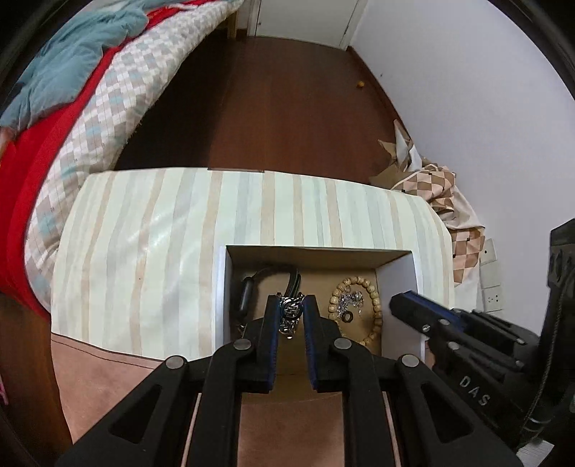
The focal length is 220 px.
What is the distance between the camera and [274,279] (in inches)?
8.89

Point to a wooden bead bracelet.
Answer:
(374, 298)

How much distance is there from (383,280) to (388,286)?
0.036ft

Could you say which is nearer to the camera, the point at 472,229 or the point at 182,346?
the point at 182,346

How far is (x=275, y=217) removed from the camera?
250mm

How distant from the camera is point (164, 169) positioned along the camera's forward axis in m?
0.24

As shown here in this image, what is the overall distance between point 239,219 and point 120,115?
1.089ft

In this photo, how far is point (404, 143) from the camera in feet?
2.18

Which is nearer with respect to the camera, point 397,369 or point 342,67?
point 397,369

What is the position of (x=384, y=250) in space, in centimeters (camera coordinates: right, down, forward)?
(8.7, 0.6, 18.7)

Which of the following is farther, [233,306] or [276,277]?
[276,277]

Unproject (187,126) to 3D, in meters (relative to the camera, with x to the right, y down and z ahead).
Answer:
(-0.449, -0.519, 0.794)

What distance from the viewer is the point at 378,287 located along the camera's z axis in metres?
0.24

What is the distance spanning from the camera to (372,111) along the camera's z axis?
3.614ft

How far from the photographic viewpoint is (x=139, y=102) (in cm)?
29.6

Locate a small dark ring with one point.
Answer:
(290, 308)

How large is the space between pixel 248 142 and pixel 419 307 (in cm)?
87.7

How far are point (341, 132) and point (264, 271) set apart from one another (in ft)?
3.21

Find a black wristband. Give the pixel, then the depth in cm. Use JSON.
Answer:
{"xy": [248, 296], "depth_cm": 18.6}

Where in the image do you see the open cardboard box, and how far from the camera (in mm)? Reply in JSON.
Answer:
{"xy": [220, 287], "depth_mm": 149}

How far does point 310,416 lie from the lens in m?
0.18
